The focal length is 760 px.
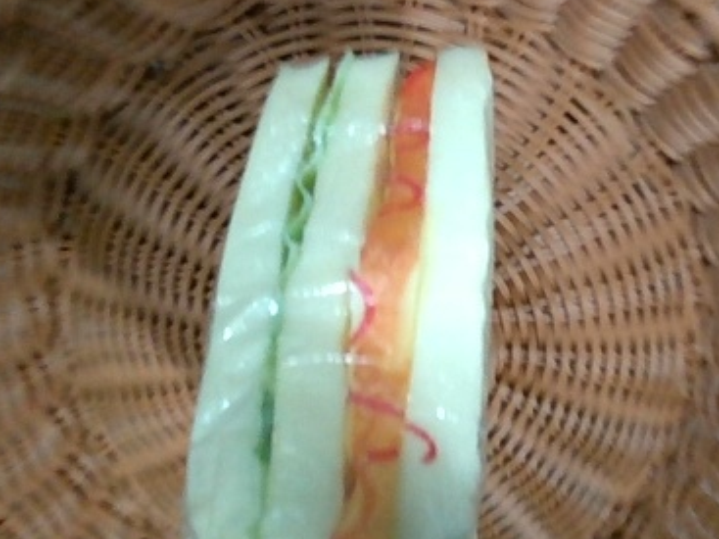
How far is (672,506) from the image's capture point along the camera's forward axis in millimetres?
245

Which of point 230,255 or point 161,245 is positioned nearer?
point 230,255

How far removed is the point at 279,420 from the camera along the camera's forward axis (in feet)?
0.416

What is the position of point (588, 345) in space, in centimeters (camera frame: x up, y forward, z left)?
(-2.5, 24.0, -7.4)

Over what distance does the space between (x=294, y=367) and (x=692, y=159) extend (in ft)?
0.483

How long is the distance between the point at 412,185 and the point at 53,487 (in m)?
0.190

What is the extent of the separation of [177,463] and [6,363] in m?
0.065

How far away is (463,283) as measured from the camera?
135mm

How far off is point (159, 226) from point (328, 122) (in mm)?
118

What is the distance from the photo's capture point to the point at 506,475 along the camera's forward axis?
0.845ft

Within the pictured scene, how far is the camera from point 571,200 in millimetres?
231

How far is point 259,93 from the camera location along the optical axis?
0.240 meters

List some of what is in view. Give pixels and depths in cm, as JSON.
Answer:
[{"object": "basket", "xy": [702, 242], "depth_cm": 22.6}, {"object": "sandwich", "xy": [351, 398], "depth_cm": 12.6}]

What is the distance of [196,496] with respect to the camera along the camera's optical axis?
0.126m

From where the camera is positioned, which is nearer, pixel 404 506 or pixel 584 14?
pixel 404 506

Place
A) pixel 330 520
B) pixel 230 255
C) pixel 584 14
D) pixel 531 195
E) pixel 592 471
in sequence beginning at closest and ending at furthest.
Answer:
1. pixel 330 520
2. pixel 230 255
3. pixel 584 14
4. pixel 531 195
5. pixel 592 471

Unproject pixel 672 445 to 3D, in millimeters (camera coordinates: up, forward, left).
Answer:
(-59, 246, -105)

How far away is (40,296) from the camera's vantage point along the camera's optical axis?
0.266 meters
